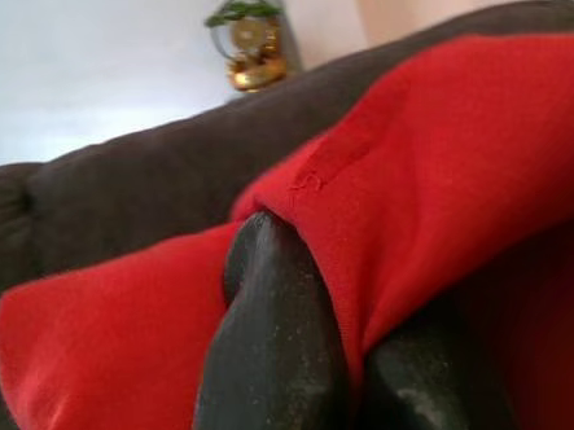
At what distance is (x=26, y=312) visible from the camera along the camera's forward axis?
0.358 feet

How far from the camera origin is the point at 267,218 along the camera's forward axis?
7.6cm

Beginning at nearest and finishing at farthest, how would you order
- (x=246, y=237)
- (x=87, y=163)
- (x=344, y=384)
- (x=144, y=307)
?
(x=344, y=384), (x=246, y=237), (x=144, y=307), (x=87, y=163)

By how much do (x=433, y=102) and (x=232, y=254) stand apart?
0.041 meters

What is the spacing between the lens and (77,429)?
85 mm

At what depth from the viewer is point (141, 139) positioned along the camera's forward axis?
1.860ft

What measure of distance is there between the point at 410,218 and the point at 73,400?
0.065 meters

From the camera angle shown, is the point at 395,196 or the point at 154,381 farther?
the point at 154,381

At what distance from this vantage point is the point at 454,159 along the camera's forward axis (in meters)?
0.061

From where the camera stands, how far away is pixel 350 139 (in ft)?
0.235

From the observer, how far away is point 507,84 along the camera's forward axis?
0.203 ft

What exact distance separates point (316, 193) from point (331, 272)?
0.012m

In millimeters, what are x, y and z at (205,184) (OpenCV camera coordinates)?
(-82, -31, 524)

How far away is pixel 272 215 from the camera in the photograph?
0.077 meters

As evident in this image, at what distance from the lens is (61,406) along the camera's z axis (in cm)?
9.0

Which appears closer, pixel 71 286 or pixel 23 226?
pixel 71 286

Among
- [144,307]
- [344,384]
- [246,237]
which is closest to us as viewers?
[344,384]

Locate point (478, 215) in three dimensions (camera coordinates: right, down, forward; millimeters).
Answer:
(21, 0, 58)

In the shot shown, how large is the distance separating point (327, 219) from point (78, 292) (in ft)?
0.218

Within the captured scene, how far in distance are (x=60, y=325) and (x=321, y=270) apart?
65 mm

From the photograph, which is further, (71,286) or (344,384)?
(71,286)

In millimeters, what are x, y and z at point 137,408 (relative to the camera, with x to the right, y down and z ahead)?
(-24, 31, 85)

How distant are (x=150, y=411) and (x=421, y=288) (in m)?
0.051
